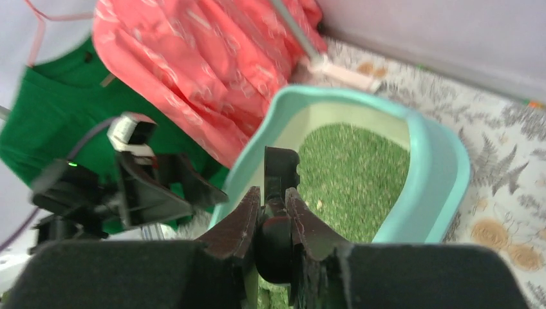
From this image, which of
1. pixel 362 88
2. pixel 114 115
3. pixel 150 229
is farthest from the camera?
pixel 150 229

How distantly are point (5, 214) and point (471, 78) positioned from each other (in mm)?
1030

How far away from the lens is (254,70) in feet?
1.843

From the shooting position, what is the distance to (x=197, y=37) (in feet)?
1.529

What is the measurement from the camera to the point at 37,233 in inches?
15.59

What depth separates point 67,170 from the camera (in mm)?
367

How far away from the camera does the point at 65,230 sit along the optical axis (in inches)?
15.56

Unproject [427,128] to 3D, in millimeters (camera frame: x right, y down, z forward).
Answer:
(165, -32, 300)

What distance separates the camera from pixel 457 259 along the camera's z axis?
34 millimetres

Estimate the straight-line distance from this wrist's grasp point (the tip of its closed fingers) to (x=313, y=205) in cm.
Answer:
38.1

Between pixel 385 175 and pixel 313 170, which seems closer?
pixel 385 175

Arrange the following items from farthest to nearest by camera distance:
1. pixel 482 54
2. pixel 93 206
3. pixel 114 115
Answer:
pixel 114 115 > pixel 482 54 > pixel 93 206

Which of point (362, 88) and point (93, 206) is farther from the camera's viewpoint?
point (362, 88)

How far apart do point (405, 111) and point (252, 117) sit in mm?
343

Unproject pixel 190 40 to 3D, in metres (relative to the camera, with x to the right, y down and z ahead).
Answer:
(-0.139, -0.191, 0.451)

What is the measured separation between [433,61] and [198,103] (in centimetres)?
44.2

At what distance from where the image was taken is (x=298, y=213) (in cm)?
10.9

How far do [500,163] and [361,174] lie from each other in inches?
7.72

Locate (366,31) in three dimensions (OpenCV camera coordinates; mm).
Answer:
(207, -288, 633)

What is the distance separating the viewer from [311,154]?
0.563m

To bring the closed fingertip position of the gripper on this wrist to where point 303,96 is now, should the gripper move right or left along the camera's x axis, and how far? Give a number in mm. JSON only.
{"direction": "right", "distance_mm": 47}

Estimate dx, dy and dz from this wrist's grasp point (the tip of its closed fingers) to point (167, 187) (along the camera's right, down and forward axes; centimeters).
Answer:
(-16.5, 2.7, 27.6)

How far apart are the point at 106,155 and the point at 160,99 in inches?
6.46

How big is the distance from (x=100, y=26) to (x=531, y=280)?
62.2 centimetres

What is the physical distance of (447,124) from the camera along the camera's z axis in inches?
17.82

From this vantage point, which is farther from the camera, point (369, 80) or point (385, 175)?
point (369, 80)

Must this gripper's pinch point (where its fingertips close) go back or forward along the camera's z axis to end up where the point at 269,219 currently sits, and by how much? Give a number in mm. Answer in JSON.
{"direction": "back", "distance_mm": 43}
